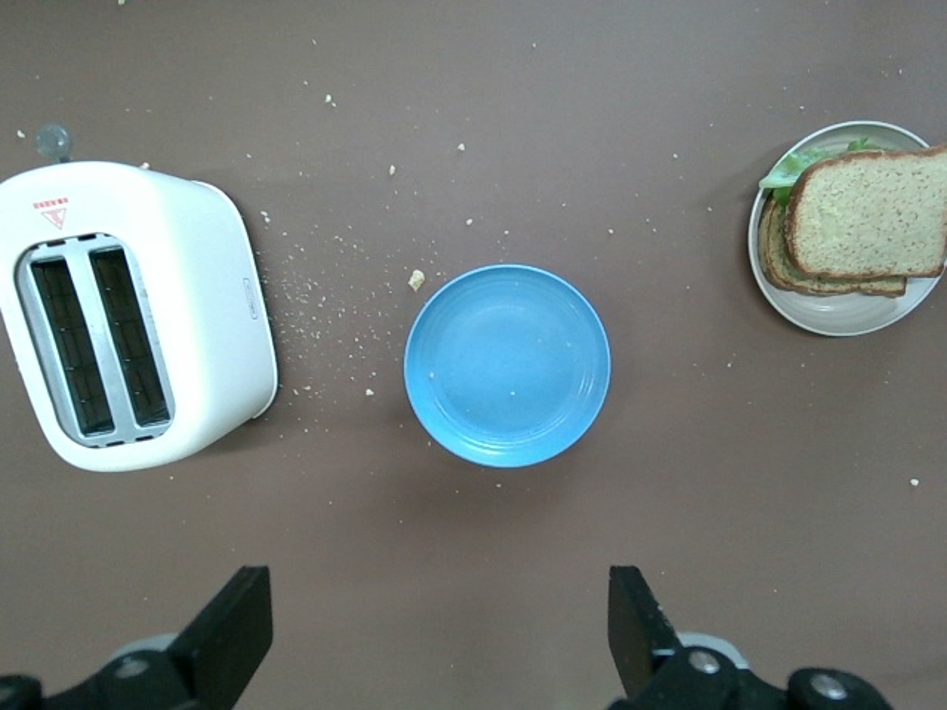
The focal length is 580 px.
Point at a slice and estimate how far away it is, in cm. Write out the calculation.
Position in the image: (866, 218)
Endpoints: (864, 153), (869, 277)
Span in pixels = sqrt((869 - 864)**2 + (277 - 153)**2) = 124 px
Actual span ~ 9.6 cm
Depth = focal length * actual span / span in pixels = 580 * 9.6 / 124 = 44.9 cm
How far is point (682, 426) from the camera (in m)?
0.587
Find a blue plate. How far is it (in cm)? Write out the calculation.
Position in the image: (508, 361)
Endpoints: (404, 366), (610, 366)
Span in pixels = 610 - 404 = 206 px
Actual span ~ 19.9 cm
Depth = focal length * actual span / span in pixels = 580 * 19.9 / 206 = 56.0 cm
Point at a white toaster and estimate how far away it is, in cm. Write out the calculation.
Position in the image: (133, 309)
Endpoints: (98, 161), (169, 462)
Span in pixels = sqrt((169 - 98)**2 + (462 - 161)**2) = 309 px
Actual span ~ 21.5 cm
Depth = focal length * actual span / span in pixels = 580 * 21.5 / 309 = 40.4 cm
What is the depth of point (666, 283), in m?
0.563
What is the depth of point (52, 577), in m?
0.605
